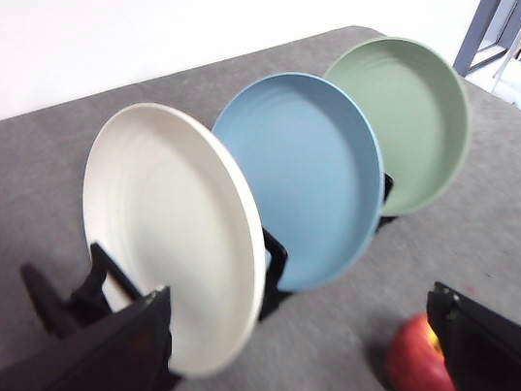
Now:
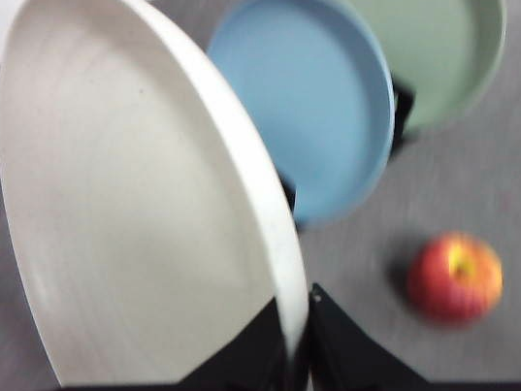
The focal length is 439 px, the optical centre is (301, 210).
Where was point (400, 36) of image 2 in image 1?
[378, 134]
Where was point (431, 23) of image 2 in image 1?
[405, 126]
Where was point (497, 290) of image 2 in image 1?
hidden
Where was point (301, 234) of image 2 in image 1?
[280, 308]
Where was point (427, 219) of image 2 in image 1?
[401, 301]
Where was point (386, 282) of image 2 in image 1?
[364, 361]
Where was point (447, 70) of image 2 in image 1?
[419, 166]
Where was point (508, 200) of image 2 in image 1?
[474, 287]
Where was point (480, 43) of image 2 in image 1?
[448, 145]
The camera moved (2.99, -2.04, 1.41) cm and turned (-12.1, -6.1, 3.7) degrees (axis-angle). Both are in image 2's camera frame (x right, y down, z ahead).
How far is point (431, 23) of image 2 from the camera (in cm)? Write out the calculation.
In image 1: (405, 126)
Lens distortion: small
Corrected for the turn = (405, 126) rotated by (12.1, 6.1, -3.7) degrees = (456, 11)
Disparity in x = 456 - 431 = 25 px
Pixels from centre = 456 - 301 = 155 px
Depth = (focal length * move right - pixels from centre * move ahead) / disparity = (439 * 2.99 - 155 * 1.41) / 25 = (1312.61 - 218.55) / 25 = 1094.06 / 25 = 43.8 cm
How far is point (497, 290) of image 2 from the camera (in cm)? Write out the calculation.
In image 1: hidden, so can't triangulate
Estimated depth ≈ 34.0 cm
